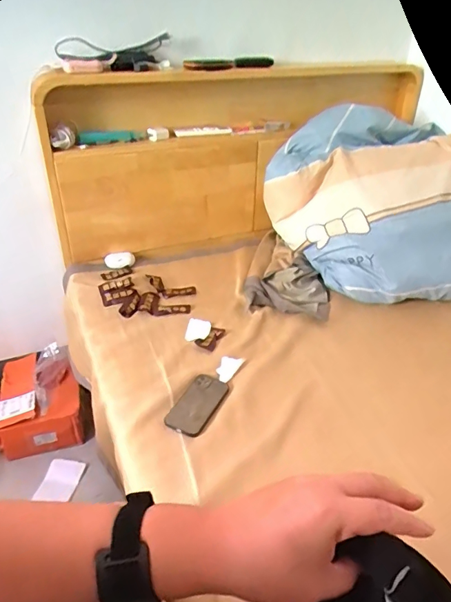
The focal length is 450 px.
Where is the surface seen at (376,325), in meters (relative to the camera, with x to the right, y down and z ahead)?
(0.357, 0.058, 1.067)

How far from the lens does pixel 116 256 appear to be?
1277 mm

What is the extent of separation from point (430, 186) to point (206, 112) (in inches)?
25.32

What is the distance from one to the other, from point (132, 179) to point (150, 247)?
212 millimetres

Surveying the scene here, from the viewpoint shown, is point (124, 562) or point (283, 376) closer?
point (124, 562)

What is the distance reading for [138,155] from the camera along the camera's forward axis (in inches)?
46.17

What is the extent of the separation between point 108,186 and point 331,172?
0.572m

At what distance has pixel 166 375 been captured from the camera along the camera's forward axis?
0.932 meters

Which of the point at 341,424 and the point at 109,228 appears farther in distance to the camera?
the point at 109,228

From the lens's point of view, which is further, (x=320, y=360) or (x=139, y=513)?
(x=320, y=360)

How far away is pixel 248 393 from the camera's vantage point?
901mm

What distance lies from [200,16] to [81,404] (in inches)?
40.90

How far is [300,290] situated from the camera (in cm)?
115.6

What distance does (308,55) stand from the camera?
1.321 m

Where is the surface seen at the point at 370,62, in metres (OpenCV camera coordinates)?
(0.428, -0.703, 1.337)

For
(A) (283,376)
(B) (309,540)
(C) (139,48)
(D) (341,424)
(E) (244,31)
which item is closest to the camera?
(B) (309,540)

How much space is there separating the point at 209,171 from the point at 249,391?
65.8 centimetres

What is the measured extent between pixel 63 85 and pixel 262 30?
543 millimetres

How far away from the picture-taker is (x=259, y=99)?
4.347ft

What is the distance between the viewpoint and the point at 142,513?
1.107 ft

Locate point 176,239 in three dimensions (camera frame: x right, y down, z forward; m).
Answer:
(-0.143, -0.180, 1.334)

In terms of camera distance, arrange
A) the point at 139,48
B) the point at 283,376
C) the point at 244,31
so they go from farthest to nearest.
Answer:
1. the point at 244,31
2. the point at 139,48
3. the point at 283,376

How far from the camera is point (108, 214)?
1.217 meters
